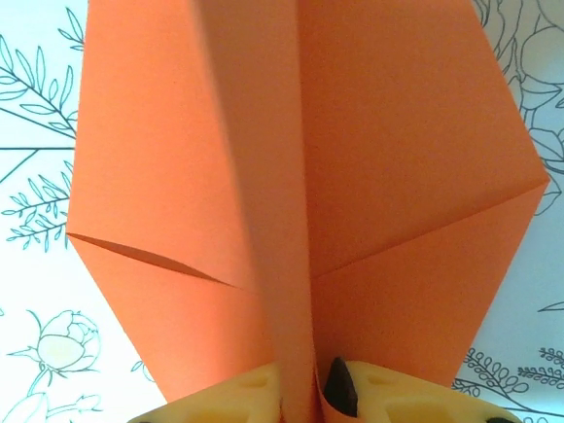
How far apart are the jaw tips and the orange paper seen at (x=321, y=189) (cm)? -> 4.7
